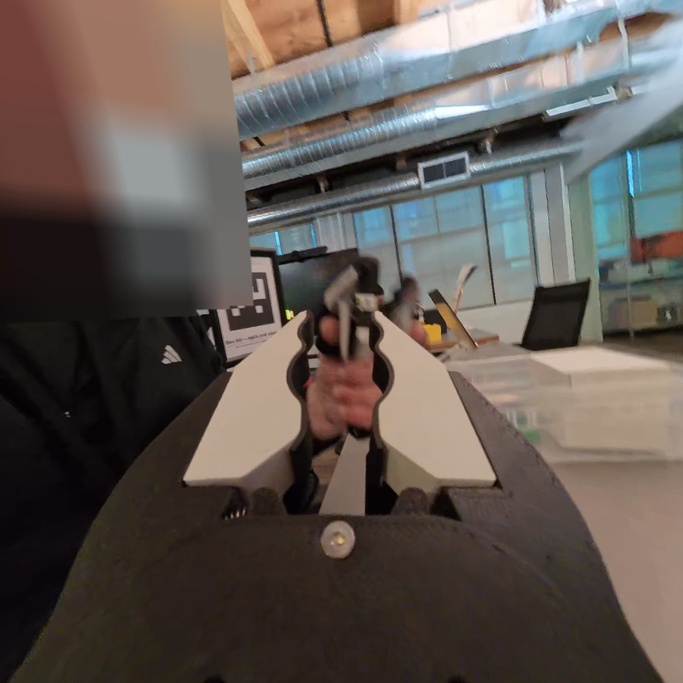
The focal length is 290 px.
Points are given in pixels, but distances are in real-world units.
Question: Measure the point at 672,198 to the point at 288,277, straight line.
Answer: 5.67 metres.

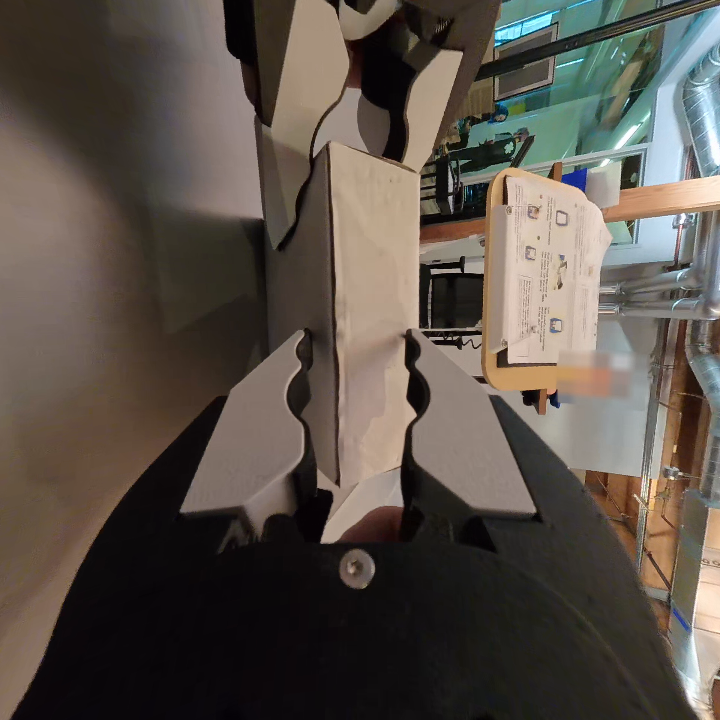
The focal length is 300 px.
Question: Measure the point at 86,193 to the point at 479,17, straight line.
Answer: 0.18 metres.

